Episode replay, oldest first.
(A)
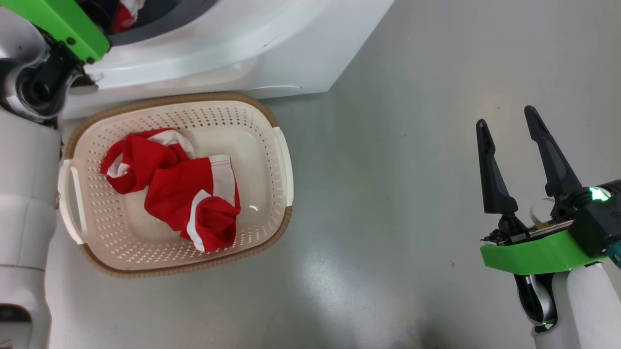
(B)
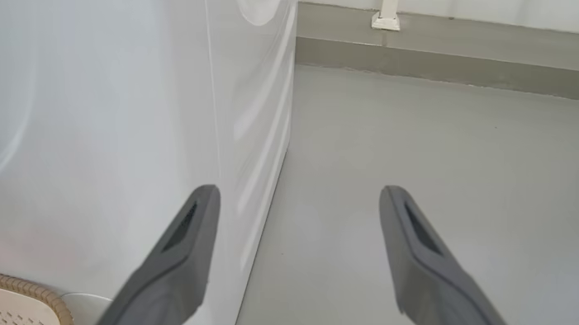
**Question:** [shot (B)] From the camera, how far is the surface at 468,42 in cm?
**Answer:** 108.4 centimeters

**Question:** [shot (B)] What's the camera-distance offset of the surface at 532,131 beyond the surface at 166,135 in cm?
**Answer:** 66.0 centimeters

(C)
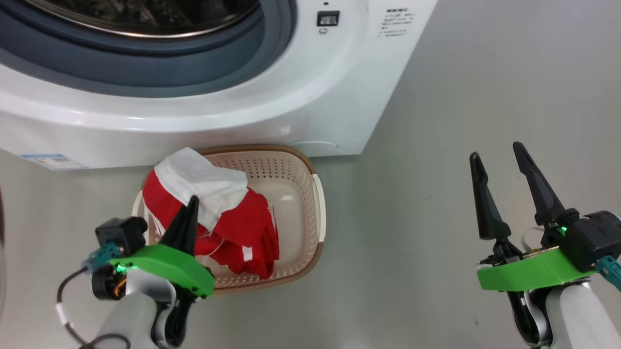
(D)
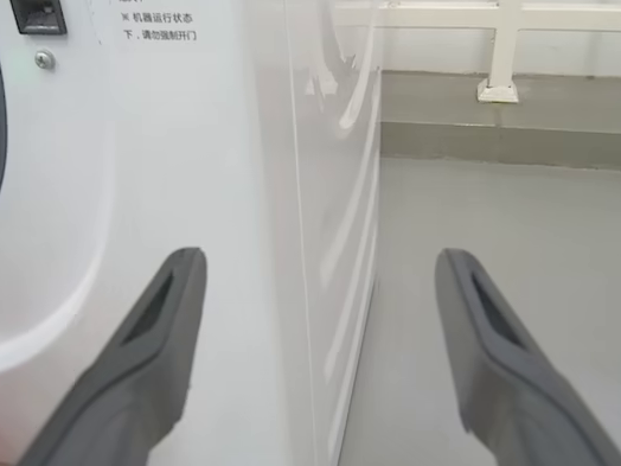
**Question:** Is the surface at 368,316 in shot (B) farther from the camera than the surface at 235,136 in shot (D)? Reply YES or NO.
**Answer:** YES

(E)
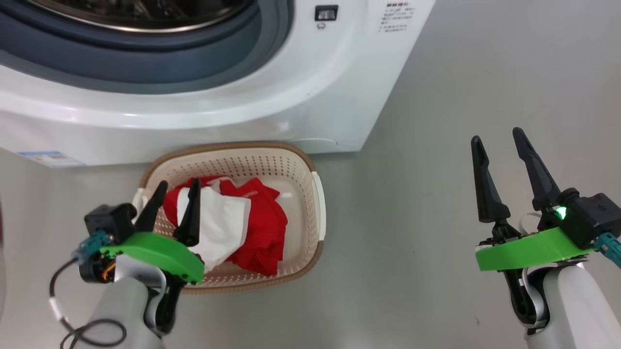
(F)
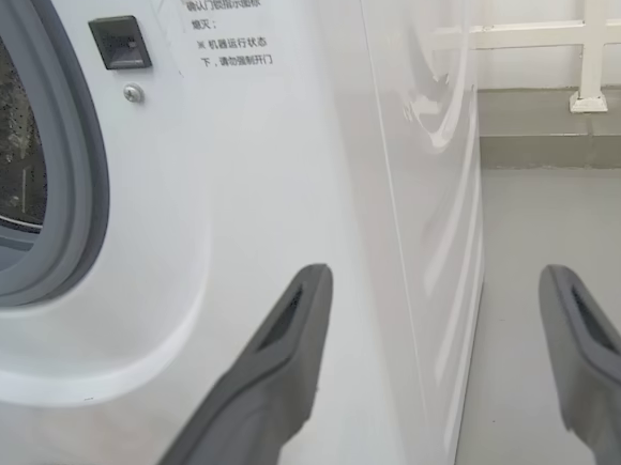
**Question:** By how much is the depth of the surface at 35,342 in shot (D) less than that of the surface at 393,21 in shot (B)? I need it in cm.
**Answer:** 74.0 centimeters

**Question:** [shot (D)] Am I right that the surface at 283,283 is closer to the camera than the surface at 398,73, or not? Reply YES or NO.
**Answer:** YES

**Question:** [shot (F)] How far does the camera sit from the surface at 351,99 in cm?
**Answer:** 23.0 centimeters

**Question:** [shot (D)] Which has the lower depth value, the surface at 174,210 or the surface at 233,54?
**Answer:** the surface at 233,54

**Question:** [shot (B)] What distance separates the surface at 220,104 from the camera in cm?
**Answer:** 30.6 centimeters

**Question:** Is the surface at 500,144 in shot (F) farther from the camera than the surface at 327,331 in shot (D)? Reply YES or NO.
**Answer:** YES

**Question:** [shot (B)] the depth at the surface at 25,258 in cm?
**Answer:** 36.0 centimeters

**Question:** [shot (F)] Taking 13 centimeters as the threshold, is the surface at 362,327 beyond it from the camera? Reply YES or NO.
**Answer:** YES

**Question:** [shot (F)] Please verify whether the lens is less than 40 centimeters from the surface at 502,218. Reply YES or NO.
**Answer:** NO

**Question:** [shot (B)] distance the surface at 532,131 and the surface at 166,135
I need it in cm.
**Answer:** 90.4 centimeters

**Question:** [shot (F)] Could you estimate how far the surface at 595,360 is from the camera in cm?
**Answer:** 7.5 centimeters

